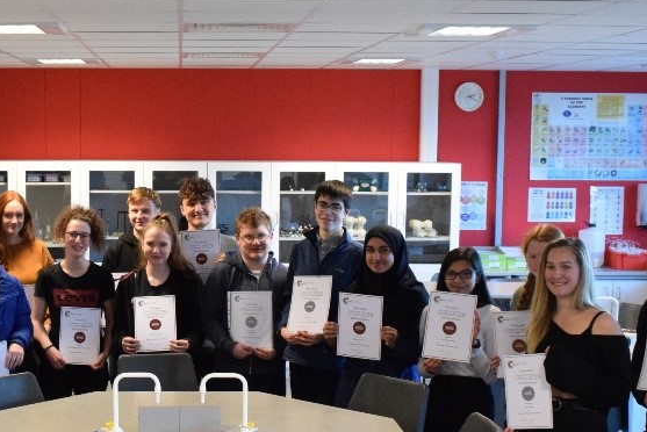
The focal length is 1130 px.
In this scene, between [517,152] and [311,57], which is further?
[517,152]

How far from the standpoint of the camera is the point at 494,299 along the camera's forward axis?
8.00 metres

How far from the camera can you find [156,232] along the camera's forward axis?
5501 millimetres

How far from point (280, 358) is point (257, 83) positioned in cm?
475

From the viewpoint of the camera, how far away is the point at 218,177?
31.8 ft

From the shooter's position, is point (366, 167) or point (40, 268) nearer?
point (40, 268)

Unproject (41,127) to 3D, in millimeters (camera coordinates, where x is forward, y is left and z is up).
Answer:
(9953, 2524, 803)

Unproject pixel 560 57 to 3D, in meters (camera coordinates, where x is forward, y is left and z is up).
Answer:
(8.93, -1.75, 1.17)

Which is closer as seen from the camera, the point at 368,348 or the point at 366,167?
the point at 368,348

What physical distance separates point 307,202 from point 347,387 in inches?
171

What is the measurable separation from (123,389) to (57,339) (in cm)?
56

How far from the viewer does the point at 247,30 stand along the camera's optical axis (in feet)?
21.7

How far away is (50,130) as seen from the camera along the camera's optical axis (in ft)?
32.7

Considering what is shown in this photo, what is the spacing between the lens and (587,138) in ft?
35.1

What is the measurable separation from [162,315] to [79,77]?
16.3 ft

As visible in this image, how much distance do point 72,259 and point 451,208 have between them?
16.2 feet

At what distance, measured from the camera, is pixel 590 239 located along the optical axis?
1069 cm

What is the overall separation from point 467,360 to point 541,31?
7.89 ft

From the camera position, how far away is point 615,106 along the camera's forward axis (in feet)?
35.1

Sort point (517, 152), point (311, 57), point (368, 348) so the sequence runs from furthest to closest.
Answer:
1. point (517, 152)
2. point (311, 57)
3. point (368, 348)

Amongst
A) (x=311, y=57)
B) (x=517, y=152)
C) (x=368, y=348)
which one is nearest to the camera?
(x=368, y=348)

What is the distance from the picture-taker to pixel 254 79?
1015 cm

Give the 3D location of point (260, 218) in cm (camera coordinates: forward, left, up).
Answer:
(563, 32, -2)
